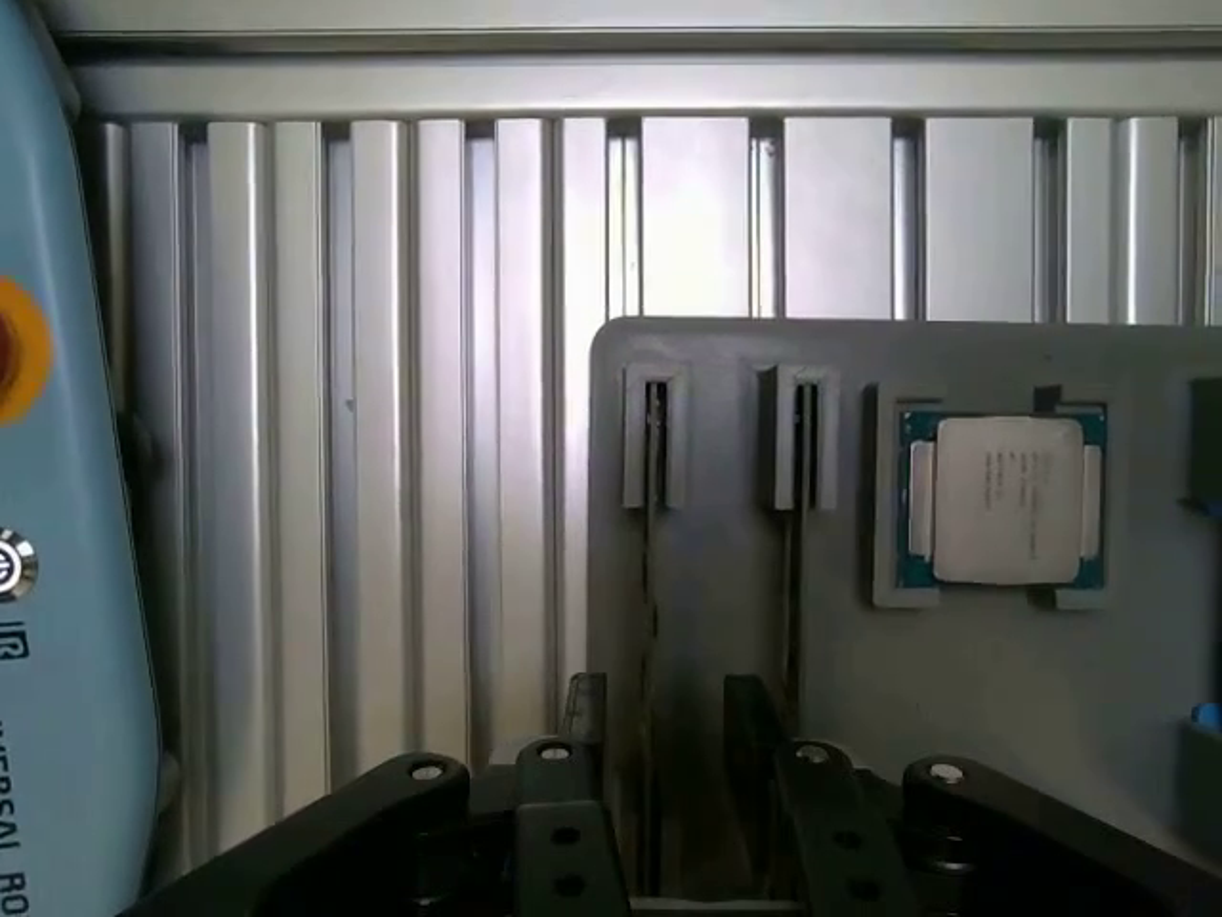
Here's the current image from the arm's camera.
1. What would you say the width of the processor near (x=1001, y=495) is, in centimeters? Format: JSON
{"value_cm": 5.3}
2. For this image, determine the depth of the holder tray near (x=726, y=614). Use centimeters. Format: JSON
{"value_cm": 20.2}
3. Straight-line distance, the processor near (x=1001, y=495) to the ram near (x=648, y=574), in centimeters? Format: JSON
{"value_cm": 9.1}
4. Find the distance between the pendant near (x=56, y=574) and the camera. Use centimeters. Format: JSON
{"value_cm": 17.2}
